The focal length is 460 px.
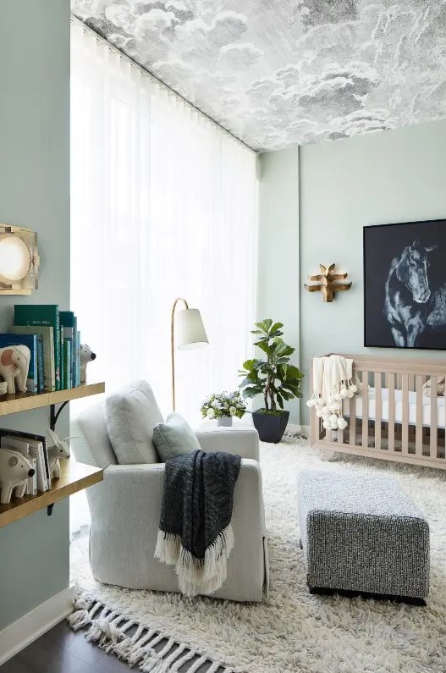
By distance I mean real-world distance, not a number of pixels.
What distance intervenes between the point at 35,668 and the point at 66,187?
1.74 metres

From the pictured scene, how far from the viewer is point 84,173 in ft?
8.04

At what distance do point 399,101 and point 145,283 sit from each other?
2.30 m

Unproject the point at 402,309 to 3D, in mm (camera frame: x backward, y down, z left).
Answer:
(-3926, -232, -1534)

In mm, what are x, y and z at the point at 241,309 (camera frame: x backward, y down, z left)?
(-4320, -255, -175)

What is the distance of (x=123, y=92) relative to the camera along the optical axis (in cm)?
273

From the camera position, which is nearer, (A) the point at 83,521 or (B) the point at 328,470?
(A) the point at 83,521

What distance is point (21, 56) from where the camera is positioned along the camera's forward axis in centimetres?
163

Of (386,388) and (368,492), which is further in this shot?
(386,388)

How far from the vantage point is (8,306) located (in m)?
1.61

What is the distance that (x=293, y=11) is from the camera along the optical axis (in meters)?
2.33

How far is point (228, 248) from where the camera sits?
4051 mm

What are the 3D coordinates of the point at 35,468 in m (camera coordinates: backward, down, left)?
(-1.47, 0.42, 0.60)

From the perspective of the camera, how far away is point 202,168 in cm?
363

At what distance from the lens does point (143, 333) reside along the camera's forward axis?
2947 millimetres

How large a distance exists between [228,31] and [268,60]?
38 centimetres

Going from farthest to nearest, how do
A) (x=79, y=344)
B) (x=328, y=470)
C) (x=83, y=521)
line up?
(x=328, y=470), (x=83, y=521), (x=79, y=344)

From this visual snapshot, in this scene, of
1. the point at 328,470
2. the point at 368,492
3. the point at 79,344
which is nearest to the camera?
the point at 79,344

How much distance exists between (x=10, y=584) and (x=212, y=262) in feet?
8.95

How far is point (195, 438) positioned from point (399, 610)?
3.56 feet

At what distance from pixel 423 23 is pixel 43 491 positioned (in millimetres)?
2858

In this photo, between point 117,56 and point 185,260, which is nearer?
point 117,56

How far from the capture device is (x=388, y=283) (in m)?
3.99
